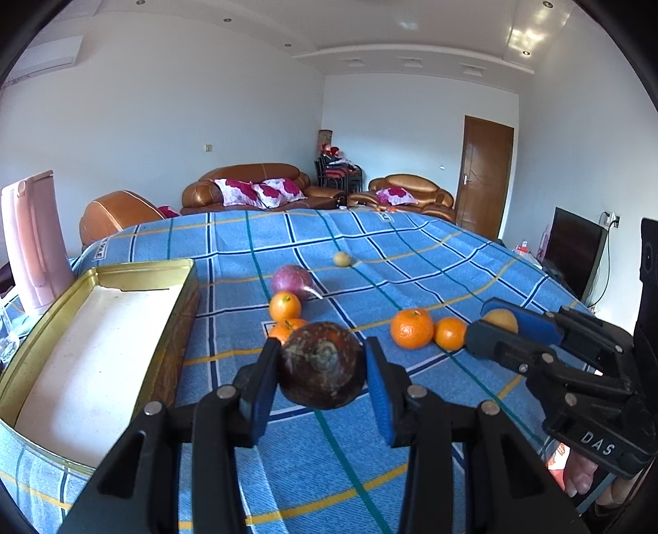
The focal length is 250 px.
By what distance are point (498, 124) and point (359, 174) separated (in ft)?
8.940

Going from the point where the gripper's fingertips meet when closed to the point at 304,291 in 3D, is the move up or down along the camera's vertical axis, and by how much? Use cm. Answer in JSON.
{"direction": "up", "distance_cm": 2.3}

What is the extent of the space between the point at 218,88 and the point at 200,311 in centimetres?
319.3

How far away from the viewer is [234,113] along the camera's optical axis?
8.314 ft

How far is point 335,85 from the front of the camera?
369.7cm

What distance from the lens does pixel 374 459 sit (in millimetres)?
143

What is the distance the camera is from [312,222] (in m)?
0.496

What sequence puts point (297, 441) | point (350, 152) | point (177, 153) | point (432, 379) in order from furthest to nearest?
point (350, 152) → point (177, 153) → point (432, 379) → point (297, 441)

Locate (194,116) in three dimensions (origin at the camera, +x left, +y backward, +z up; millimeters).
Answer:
(1414, -2099, 1831)

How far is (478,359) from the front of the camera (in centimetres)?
23.3

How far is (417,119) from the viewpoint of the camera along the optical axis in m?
3.388

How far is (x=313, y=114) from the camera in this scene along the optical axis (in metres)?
3.842

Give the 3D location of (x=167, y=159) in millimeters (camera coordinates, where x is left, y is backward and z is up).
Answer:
(1610, -2044, 1275)

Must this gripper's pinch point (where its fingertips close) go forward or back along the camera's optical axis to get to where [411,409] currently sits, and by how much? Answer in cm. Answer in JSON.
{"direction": "back", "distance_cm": 5.9}

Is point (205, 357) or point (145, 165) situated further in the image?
point (145, 165)

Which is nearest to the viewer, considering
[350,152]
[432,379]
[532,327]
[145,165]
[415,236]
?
[532,327]

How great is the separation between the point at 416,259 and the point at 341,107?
4.649 meters

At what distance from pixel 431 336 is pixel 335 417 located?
13.3 centimetres

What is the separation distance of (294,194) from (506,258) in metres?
2.879

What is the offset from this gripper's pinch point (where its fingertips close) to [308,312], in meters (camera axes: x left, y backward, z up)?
(0.016, -0.175, -0.004)

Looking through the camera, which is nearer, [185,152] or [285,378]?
[285,378]

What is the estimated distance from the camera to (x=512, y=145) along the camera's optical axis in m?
2.796

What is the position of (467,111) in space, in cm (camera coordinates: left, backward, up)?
(-242.6, -293.3, 281.5)

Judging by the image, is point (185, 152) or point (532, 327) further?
point (185, 152)

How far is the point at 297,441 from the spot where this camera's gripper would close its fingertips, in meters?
0.087

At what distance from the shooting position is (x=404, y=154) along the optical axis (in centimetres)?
373.2

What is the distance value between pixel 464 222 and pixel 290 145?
3.205 meters
